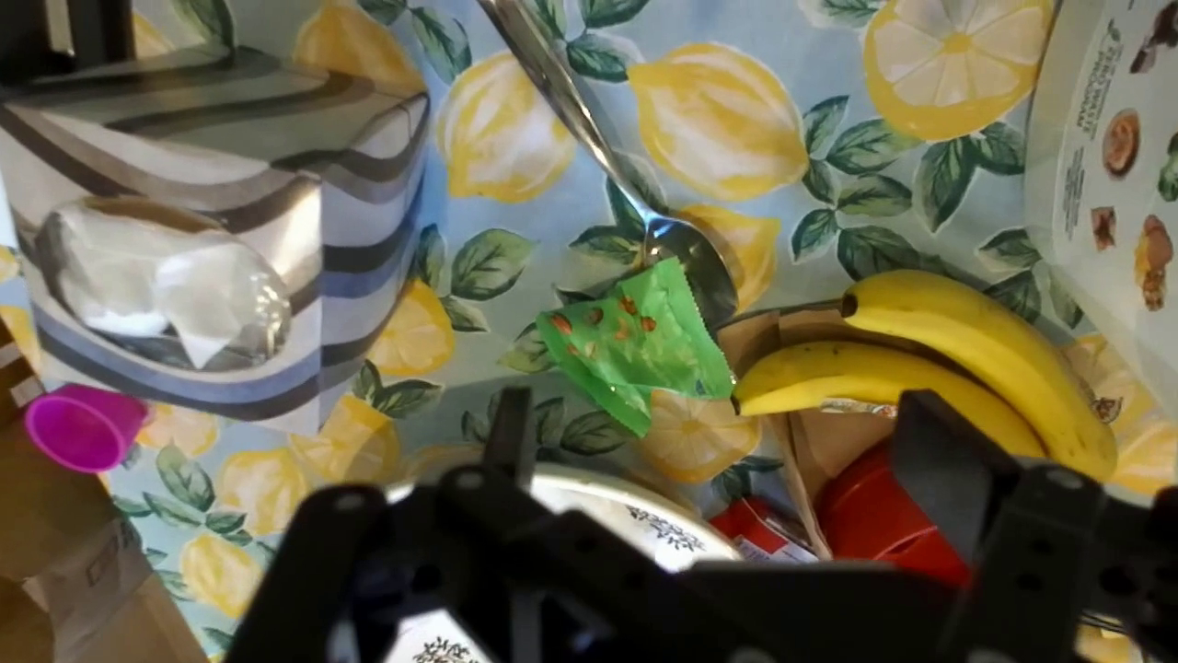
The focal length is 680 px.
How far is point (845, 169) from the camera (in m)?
0.330
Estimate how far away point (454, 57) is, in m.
0.319
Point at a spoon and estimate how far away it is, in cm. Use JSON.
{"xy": [673, 240], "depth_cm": 34.5}
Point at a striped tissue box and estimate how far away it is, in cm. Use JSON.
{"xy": [268, 144], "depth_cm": 23.0}
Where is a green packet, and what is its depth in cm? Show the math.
Position in the image: (631, 346)
Edge pixels: (574, 382), (703, 323)
Span in the image = √((703 − 574)² + (382 − 323)²) = 142 px
Physical span ≈ 7.5 cm
Depth = focal length × physical span ÷ span in the image = 680 × 7.5 ÷ 142 = 35.9 cm
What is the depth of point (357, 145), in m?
0.251
